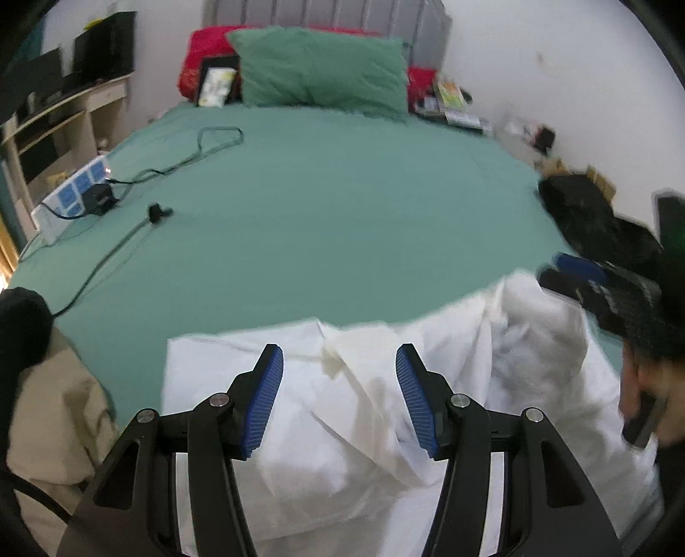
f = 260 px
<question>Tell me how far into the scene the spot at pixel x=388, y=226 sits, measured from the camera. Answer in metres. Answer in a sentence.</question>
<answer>Looking through the camera, the spot at pixel x=388, y=226 is about 0.33 metres away.</answer>
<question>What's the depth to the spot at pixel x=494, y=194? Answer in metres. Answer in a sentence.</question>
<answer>The spot at pixel x=494, y=194 has a depth from the camera of 0.48 metres.</answer>
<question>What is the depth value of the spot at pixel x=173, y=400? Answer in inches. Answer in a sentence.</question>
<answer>The estimated depth of the spot at pixel x=173, y=400 from the camera is 6 inches.</answer>
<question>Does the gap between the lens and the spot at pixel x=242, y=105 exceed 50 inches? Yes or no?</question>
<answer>No.</answer>
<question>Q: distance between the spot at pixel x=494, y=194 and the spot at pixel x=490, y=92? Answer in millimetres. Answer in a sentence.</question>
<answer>As the crow flies, the spot at pixel x=494, y=194 to the spot at pixel x=490, y=92 is 1662 millimetres.</answer>
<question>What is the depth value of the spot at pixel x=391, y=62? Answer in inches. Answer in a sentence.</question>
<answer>Looking through the camera, the spot at pixel x=391, y=62 is about 27 inches away.</answer>
